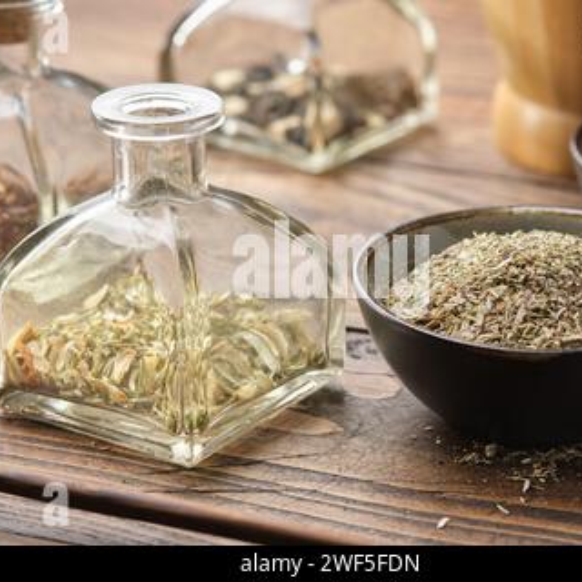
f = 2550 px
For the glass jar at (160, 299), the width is 9.1 centimetres.
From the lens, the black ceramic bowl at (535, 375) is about 73.9 centimetres away.
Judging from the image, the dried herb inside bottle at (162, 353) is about 9.6 centimetres long.
